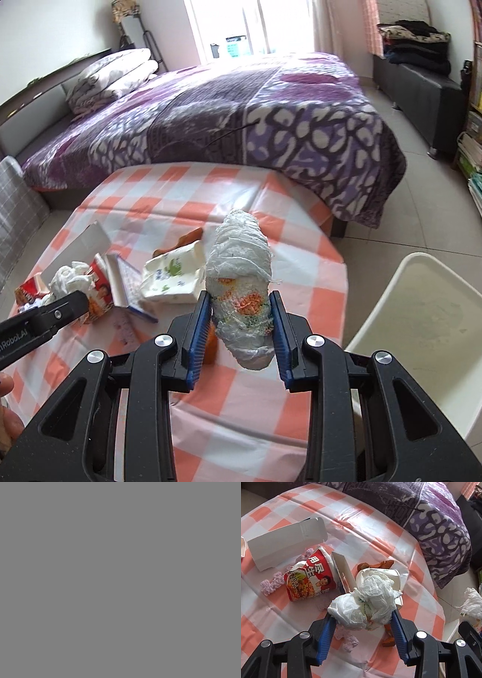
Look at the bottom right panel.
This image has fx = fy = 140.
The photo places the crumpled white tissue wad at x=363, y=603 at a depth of 10.9 centimeters.
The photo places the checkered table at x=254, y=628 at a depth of 16.9 centimeters.
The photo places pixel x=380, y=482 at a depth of 38.3 centimeters.
